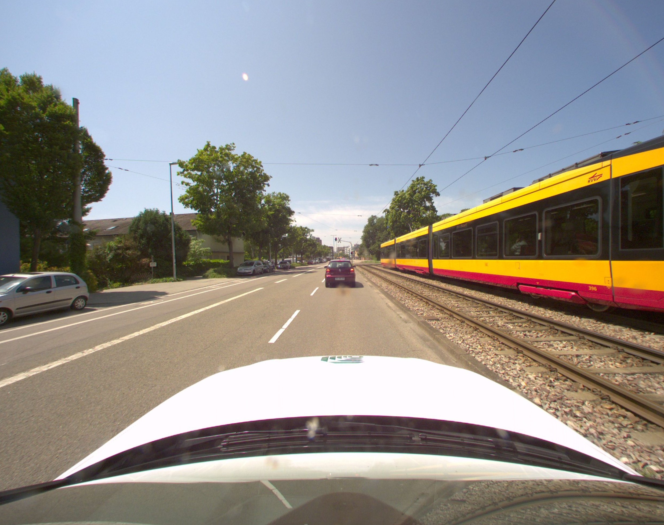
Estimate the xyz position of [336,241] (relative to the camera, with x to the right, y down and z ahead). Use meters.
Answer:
(1.10, -4.94, 61.33)

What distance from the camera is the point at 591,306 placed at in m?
5.87

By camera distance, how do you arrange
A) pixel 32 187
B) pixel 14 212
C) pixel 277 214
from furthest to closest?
pixel 277 214
pixel 14 212
pixel 32 187

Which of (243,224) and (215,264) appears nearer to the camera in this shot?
(243,224)

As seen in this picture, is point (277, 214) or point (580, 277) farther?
point (277, 214)

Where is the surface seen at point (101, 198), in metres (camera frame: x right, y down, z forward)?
(-14.21, -3.90, 16.33)

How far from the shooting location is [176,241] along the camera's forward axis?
2515cm

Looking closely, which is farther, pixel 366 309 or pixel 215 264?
pixel 215 264

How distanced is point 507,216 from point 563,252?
1952mm

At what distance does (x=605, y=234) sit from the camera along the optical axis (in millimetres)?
5399

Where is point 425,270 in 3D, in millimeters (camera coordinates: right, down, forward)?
(6331, 544, 17501)

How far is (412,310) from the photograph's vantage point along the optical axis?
22.4 feet

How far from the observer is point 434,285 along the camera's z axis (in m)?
12.4

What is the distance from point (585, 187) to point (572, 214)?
3575 mm

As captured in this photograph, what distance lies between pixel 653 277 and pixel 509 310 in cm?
271

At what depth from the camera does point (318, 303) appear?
913cm

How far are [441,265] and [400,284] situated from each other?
241 cm

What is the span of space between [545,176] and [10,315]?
16.3m

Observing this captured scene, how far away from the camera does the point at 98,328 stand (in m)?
6.58

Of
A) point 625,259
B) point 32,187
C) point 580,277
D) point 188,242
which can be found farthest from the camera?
point 188,242

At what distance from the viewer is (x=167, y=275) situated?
2482 centimetres

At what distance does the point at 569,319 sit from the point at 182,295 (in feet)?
50.6

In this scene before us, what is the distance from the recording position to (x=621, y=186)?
189 inches
